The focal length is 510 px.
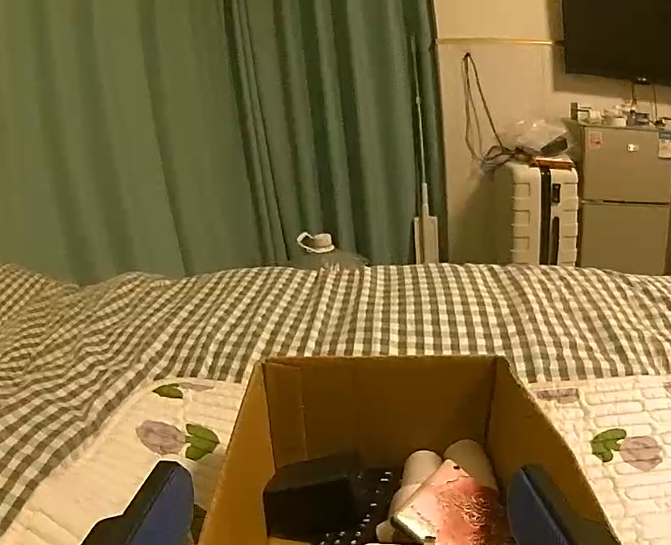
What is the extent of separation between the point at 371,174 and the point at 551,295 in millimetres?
1814

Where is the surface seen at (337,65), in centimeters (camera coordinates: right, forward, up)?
(0.7, 221.2, 96.3)

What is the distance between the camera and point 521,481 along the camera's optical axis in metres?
0.099

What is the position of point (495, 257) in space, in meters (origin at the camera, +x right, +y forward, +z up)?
(0.716, 2.197, 0.077)

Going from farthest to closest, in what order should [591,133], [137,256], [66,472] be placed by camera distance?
[591,133]
[137,256]
[66,472]

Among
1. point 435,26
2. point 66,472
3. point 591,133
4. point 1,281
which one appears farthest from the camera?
point 435,26

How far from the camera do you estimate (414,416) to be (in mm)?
375

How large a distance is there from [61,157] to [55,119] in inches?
4.19

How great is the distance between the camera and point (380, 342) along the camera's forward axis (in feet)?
1.737

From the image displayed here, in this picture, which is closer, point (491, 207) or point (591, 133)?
point (591, 133)

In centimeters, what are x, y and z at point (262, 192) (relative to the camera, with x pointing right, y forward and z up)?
(-35.1, 241.4, 39.2)

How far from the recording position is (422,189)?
233.7 cm

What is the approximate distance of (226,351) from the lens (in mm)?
527

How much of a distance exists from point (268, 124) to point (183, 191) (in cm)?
74.3

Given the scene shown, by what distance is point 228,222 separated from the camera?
2151 millimetres

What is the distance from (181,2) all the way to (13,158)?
1087 mm

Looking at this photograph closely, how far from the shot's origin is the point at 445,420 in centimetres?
37.4

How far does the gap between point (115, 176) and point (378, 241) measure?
1.374 m

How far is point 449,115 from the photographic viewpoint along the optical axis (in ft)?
7.085

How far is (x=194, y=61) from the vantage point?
73.11 inches

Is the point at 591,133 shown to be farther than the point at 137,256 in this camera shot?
Yes

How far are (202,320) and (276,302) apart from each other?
3.73 inches

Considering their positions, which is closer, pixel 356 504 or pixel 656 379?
pixel 356 504
